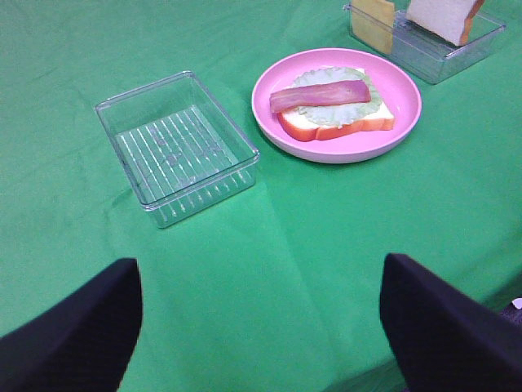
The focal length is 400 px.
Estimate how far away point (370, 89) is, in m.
0.523
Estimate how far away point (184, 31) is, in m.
0.697
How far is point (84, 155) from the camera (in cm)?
51.1
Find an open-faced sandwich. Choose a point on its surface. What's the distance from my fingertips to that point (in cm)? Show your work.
Where the fingertips would meet: at (258, 284), depth ≈ 12.1 cm
Open-faced sandwich: at (332, 102), depth ≈ 50.6 cm
Forward = object depth - fingertip depth = 50.6 - 12.1 = 38.5 cm
Right of the fingertips ≈ 9.2 cm
Down from the fingertips ≈ -12.7 cm
Straight-line distance = sqrt(forward^2 + right^2 + down^2) = sqrt(38.5^2 + 9.2^2 + (-12.7)^2) = 41.6 cm
